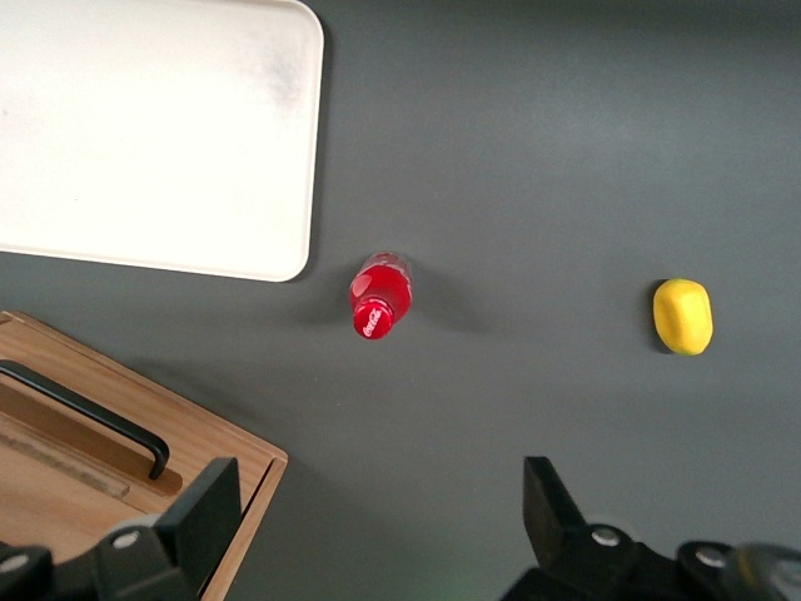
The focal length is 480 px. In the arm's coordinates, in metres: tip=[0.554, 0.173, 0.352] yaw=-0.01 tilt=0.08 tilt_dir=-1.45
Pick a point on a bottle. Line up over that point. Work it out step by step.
Bottle: at (382, 282)
Spot straight below the gripper: (390, 322)
Gap right in the image ≈ -0.007 m
Gap up in the image ≈ 0.020 m
Image right, in the arm's axes = (cos(yaw), sin(yaw)) = (cos(-0.01), sin(-0.01)) = (1.000, -0.010)
Image up, in the arm's axes = (-sin(yaw), cos(yaw)) = (0.010, 1.000)
Move = gap right × image right + gap up × image up = -0.007 × (1.000, -0.010) + 0.020 × (0.010, 1.000) = (-0.007, 0.020) m
New position = tip + move = (0.554, 0.173) + (-0.007, 0.020) = (0.547, 0.193) m
Length of the move = √((-0.007)² + 0.020²) = 0.021 m
Lined up before moving (within 0.02 m)? 0.021 ≥ 0.02, so no
